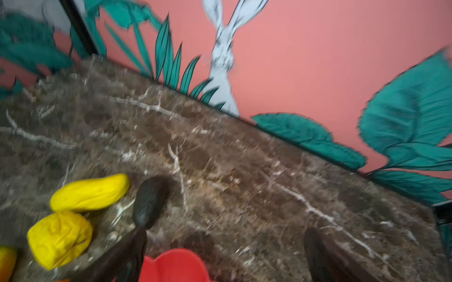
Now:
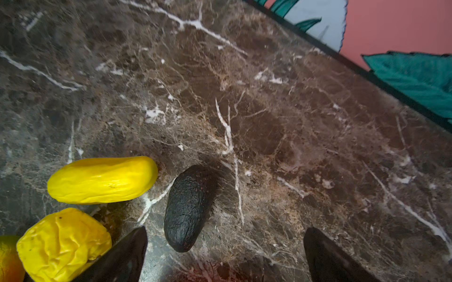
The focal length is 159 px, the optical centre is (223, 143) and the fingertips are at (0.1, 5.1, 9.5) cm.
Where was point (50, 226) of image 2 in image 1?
[55, 216]
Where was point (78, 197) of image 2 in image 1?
[74, 201]
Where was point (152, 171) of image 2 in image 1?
[126, 181]
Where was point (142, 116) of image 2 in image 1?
[120, 157]
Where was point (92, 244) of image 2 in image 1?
[82, 226]
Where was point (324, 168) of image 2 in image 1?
[235, 172]
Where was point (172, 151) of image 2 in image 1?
[140, 175]
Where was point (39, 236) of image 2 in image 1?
[48, 221]
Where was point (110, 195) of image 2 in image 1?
[96, 198]
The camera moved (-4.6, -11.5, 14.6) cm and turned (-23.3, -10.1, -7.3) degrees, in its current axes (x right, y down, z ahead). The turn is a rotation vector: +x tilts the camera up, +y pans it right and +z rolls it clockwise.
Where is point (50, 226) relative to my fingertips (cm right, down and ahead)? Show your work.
Same point in image 1: (55, 216)
Lens distortion: small
Corrected for the turn = (55, 216) rotated by (23.3, 10.1, 7.3) degrees = (111, 126)
Parallax in y = 126 − 226 = -100 px
Pixels from centre = 126 − 143 = -17 px
Depth = (focal length × move down − pixels from centre × move ahead) ÷ parallax = (159 × (-11.5) − (-17) × 14.6) ÷ (-100) = (-1828.5 − (-248.2)) ÷ (-100) = -1580.3 ÷ (-100) = 15.8 cm
Right of the camera ≈ -17.3 cm
Down from the camera ≈ 7.7 cm
Offset = (right, down, depth) − fingertips = (-17.3, 7.7, 15.8) − (0.1, 5.1, 9.5) = (-17.4, 2.6, 6.3) cm
Would the fingertips close on that exact spot? no
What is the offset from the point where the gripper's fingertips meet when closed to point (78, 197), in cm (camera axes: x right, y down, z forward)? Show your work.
Same point in image 1: (74, 201)
Lens distortion: small
Corrected for the turn = (74, 201) rotated by (23.3, 10.1, 7.3) degrees = (122, 117)
Parallax in y = 117 − 197 = -80 px
Pixels from centre = 117 − 143 = -26 px
Depth = (focal length × move down − pixels from centre × move ahead) ÷ parallax = (159 × (-11.5) − (-26) × 14.6) ÷ (-80) = (-1828.5 − (-379.6)) ÷ (-80) = -1448.9 ÷ (-80) = 18.1 cm
Right of the camera ≈ -16.7 cm
Down from the camera ≈ 5.7 cm
Offset = (right, down, depth) − fingertips = (-16.7, 5.7, 18.1) − (0.1, 5.1, 9.5) = (-16.8, 0.6, 8.6) cm
Would the fingertips close on that exact spot? no
